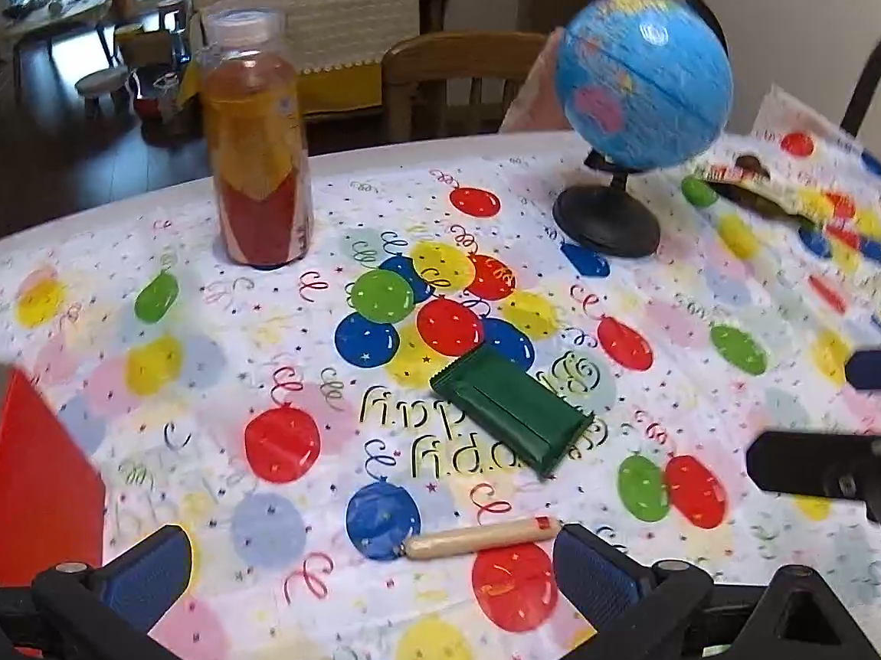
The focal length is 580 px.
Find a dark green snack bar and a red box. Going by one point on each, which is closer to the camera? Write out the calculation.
Dark green snack bar: pixel (509, 413), depth ≈ 31.8 cm
Red box: pixel (34, 489), depth ≈ 21.3 cm
Compare the depths: 21.3 < 31.8
Closer: red box
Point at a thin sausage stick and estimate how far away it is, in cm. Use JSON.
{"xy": [483, 537], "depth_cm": 27.5}
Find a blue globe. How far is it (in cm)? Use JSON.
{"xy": [640, 91], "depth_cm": 30.2}
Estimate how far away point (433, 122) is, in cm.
192.9
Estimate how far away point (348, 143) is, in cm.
182.4
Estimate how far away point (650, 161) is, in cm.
35.1
